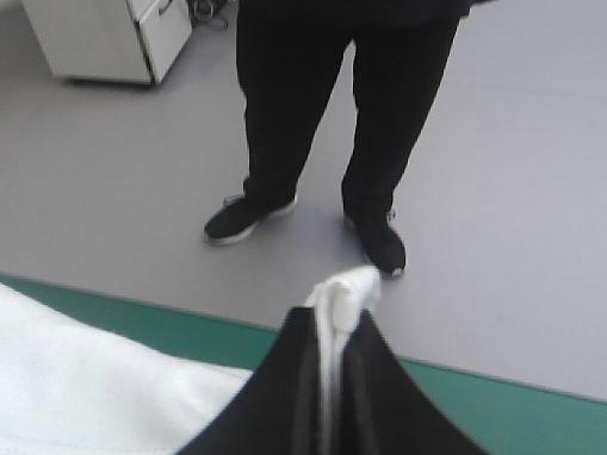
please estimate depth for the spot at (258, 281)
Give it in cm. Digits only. 141.5
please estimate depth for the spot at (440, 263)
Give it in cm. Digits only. 135.5
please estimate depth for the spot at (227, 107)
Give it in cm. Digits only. 199.4
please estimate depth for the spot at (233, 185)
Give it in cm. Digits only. 169.2
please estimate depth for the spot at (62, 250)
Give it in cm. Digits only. 154.9
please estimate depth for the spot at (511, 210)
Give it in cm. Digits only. 147.1
